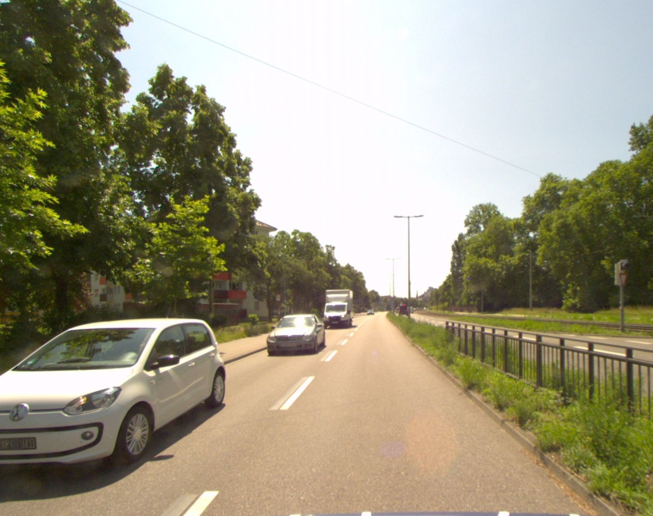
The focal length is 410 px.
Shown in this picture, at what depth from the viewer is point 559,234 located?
53.5 m

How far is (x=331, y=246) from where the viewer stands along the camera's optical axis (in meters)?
76.2

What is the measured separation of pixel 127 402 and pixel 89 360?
2.00 m

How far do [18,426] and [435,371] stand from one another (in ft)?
26.6

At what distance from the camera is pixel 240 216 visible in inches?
1134

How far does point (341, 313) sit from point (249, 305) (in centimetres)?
3102

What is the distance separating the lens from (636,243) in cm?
4553

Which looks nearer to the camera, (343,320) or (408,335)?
(408,335)

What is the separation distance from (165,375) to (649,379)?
17.4 feet

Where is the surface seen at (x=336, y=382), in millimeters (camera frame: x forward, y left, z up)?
(8999, -223, -2851)

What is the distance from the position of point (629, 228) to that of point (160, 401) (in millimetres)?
59156

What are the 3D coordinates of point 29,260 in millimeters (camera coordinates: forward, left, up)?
(9186, 6121, -121)

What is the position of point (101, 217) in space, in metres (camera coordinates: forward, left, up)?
(16.04, 8.11, 1.33)

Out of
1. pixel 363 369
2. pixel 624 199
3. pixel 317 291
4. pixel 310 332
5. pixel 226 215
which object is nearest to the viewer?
pixel 363 369

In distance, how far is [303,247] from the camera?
54.0 metres

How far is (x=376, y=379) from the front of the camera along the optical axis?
30.1 feet

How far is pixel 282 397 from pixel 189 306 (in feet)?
61.8

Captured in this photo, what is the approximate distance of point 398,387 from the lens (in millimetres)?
7955

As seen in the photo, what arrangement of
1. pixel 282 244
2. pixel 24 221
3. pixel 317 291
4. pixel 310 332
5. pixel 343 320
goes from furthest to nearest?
pixel 317 291, pixel 282 244, pixel 343 320, pixel 310 332, pixel 24 221

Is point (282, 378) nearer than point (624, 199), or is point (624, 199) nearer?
point (282, 378)

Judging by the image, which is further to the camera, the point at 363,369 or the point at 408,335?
the point at 408,335

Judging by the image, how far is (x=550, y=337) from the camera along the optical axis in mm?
18946

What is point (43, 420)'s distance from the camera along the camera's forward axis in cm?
388
